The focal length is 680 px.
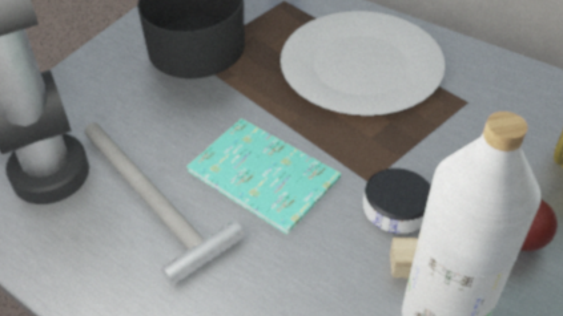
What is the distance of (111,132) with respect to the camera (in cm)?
99.3

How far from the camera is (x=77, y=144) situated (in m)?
0.93

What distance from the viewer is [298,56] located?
1086 mm

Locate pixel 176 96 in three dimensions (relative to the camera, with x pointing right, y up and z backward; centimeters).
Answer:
(-16.5, 9.7, -104.4)

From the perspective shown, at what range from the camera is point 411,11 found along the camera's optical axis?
146.5cm

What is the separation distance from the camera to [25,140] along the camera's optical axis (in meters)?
0.82

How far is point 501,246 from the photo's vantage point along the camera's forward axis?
2.020 feet

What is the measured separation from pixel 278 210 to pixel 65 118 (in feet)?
0.98

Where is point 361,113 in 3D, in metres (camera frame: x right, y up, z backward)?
(0.113, 0.065, -0.993)

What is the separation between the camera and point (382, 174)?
89.1cm

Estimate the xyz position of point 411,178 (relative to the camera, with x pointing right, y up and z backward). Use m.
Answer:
(0.164, -0.026, -0.887)

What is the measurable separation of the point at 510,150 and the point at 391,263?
0.31 meters

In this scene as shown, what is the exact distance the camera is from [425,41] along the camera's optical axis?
3.616ft

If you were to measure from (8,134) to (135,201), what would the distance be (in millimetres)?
193

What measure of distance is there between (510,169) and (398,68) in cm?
52.0

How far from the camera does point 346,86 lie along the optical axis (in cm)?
104.7
